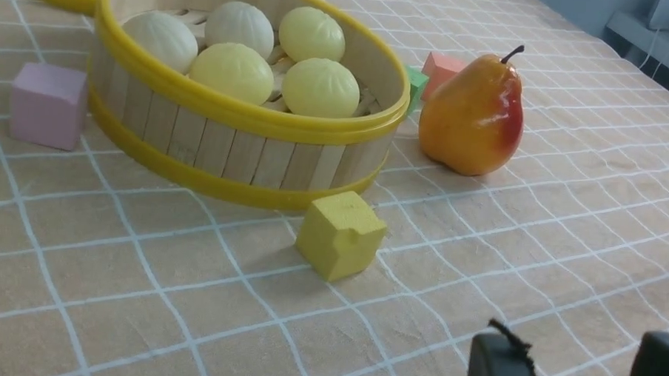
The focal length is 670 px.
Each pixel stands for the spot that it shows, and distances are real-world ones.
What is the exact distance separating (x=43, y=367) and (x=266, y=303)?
0.116 meters

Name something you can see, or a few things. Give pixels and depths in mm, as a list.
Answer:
- buns (231, 72): 424 mm
- steamer basket (238, 156): 399 mm

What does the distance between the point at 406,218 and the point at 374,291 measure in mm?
86

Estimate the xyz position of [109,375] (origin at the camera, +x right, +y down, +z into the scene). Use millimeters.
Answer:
(-97, 81, 284)

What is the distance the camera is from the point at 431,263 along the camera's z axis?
429 mm

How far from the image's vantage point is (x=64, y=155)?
0.391 m

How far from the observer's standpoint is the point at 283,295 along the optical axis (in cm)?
36.1

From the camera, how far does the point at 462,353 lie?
37.2 centimetres

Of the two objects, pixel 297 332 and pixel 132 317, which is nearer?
pixel 132 317

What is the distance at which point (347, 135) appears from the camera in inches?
16.22

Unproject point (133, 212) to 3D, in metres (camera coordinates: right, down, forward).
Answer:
(-0.113, 0.014, 0.374)

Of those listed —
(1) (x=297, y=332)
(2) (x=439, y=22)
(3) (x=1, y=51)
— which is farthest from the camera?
(2) (x=439, y=22)

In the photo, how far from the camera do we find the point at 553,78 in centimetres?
82.9

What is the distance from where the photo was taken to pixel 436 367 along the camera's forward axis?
0.357m

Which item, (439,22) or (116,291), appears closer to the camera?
(116,291)

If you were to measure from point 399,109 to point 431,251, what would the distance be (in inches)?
3.79

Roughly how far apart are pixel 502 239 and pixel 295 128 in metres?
0.184

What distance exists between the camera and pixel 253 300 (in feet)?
1.151
